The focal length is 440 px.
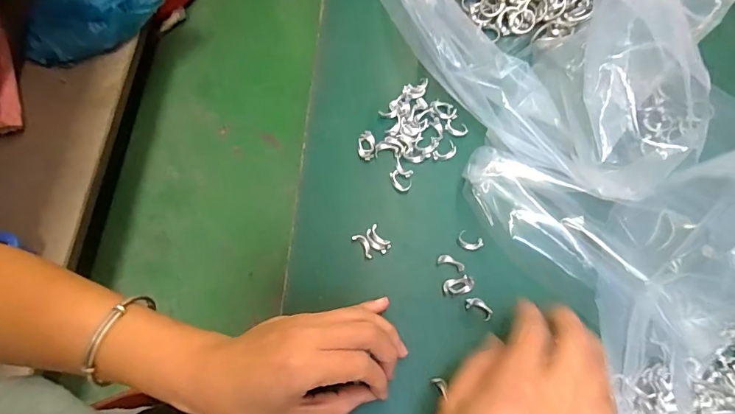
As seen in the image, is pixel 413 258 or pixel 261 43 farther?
pixel 261 43

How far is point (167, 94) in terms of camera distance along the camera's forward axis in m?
1.213

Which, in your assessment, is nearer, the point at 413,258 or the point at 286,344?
the point at 286,344

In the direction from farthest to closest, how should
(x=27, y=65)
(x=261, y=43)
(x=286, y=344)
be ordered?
(x=261, y=43) → (x=27, y=65) → (x=286, y=344)

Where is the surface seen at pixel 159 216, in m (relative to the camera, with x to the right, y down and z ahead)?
(-0.511, 0.024, 1.070)

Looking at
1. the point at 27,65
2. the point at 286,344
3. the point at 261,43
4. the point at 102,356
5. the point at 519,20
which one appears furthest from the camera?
the point at 261,43

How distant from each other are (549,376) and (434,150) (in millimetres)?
182

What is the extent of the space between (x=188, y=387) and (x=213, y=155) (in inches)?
36.42

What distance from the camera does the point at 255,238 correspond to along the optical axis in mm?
983

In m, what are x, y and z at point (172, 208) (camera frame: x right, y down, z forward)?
(-0.478, 0.005, 1.067)

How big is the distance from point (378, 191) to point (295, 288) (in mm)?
95

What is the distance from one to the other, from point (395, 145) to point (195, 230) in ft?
2.645

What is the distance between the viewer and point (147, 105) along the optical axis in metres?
1.214

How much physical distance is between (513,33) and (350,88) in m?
0.147

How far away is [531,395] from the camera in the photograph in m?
0.216

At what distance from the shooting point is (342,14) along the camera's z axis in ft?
1.264

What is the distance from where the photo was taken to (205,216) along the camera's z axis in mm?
1029

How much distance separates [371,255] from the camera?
32.0 centimetres

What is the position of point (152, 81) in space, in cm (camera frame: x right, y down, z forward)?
(-60.6, -35.3, 122.5)

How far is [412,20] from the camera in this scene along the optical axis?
0.893 feet

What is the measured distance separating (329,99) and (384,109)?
0.154 ft

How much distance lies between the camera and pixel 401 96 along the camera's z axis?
1.163 feet

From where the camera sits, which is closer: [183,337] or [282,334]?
[282,334]
